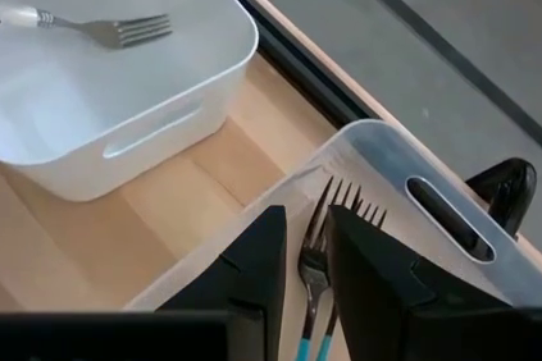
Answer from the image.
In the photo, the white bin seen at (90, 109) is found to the left of the gripper.
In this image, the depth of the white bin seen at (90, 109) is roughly 26.4 centimeters.
